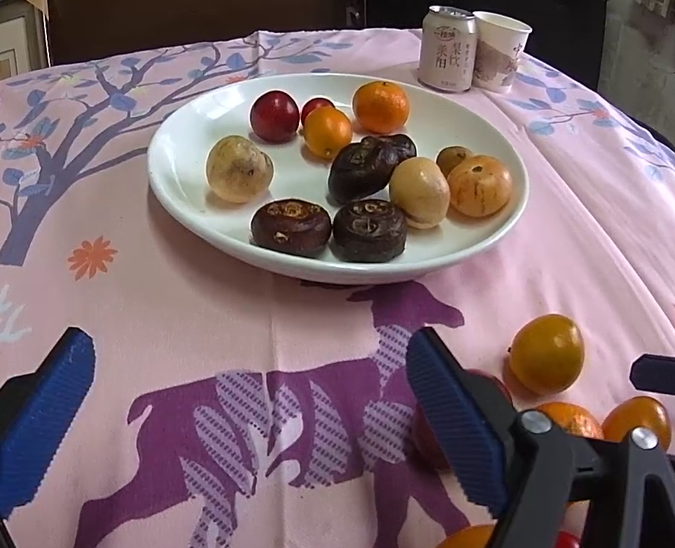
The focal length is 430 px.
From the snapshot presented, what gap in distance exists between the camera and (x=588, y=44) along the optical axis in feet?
3.926

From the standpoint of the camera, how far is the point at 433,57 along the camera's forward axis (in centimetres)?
42.7

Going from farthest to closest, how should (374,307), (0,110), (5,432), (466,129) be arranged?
(0,110) > (466,129) > (374,307) > (5,432)

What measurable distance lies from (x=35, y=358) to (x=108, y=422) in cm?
5.6

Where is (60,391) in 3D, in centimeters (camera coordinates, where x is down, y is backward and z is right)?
(3.0, -8.3, -6.2)

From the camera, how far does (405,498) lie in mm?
154

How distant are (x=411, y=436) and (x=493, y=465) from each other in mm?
105

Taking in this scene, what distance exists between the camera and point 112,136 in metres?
0.321

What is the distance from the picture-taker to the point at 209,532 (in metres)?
0.136

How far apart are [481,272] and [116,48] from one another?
3.577 feet

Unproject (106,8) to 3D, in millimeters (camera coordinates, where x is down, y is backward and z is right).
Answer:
(-682, -832, -571)

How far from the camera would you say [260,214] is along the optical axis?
220mm

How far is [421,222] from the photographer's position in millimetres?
244

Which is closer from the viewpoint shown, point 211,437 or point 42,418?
point 42,418

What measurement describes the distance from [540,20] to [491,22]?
3.182ft

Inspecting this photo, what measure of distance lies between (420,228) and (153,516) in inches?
8.13

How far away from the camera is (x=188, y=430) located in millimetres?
165

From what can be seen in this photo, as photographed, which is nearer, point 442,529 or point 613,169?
point 442,529

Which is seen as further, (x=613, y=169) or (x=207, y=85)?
(x=207, y=85)

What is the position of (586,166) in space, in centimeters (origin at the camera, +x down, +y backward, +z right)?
(-8.6, -33.8, 23.2)

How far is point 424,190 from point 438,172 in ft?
0.055

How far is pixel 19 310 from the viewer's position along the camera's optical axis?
0.626ft

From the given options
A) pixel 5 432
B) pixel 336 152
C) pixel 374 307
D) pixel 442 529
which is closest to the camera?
pixel 5 432
